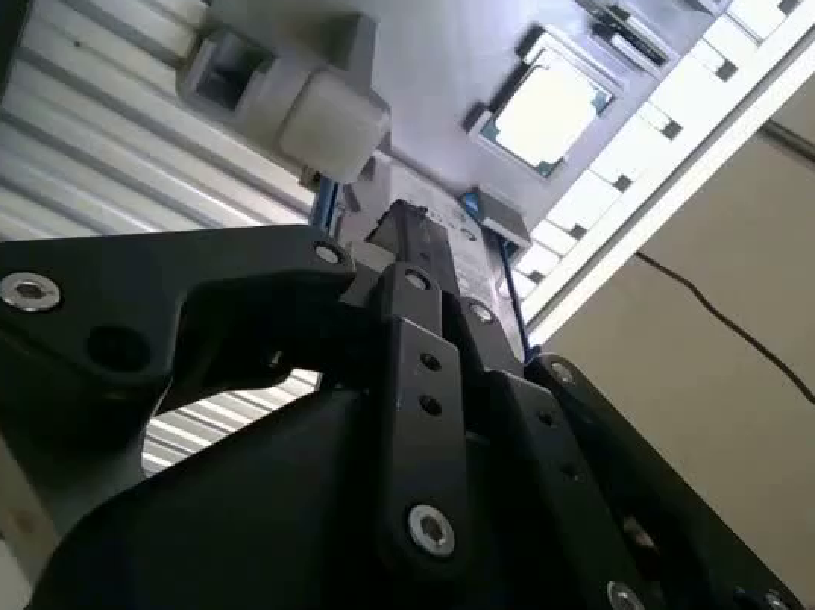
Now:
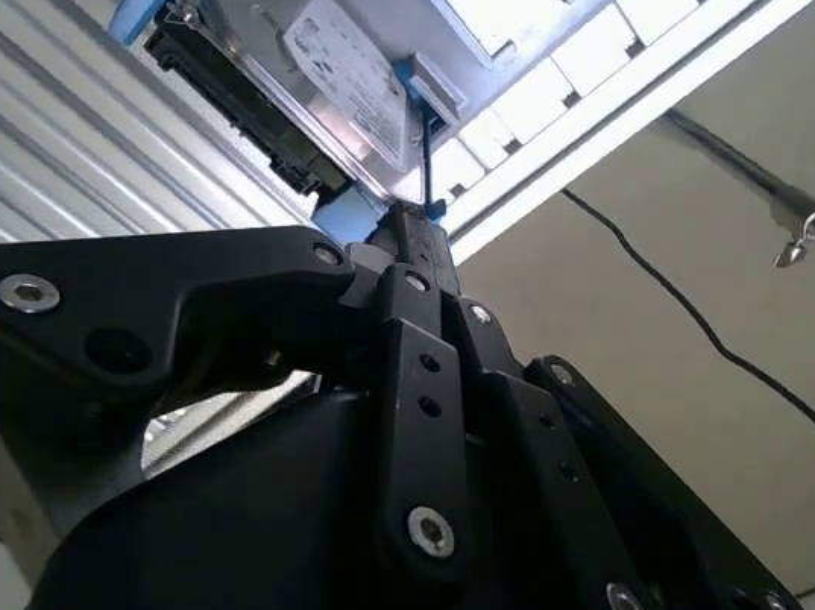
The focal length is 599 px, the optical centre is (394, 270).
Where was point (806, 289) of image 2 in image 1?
out of view
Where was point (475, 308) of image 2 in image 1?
on the gripper
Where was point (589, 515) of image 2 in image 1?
on the gripper
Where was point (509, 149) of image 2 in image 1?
[576, 234]
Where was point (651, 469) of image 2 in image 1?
on the gripper
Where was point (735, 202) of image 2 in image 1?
[811, 142]
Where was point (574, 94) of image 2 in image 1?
[625, 179]
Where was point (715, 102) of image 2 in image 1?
hidden
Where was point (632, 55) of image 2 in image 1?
[671, 136]
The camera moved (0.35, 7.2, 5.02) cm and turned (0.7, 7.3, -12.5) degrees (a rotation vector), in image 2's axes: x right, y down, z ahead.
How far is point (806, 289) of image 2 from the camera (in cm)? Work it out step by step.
Same point in image 1: out of view, so can't triangulate
Estimated depth ≈ 134.6 cm
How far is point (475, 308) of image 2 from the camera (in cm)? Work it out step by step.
Same point in image 1: it moves with the camera, so can't triangulate
Estimated depth ≈ 12.6 cm
